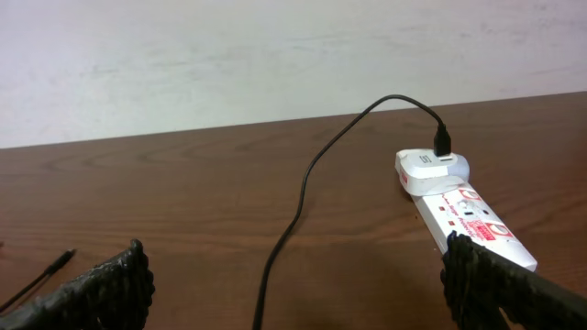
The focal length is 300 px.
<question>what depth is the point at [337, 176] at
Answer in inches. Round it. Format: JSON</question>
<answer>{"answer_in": 17}</answer>
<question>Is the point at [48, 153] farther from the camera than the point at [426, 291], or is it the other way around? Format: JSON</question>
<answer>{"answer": "point at [48, 153]"}</answer>
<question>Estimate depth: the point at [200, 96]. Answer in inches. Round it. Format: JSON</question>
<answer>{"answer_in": 23}</answer>
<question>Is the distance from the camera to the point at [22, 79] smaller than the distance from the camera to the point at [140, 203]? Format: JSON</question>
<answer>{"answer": false}</answer>
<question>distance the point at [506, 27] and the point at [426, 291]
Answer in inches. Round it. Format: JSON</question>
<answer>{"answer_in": 20}</answer>
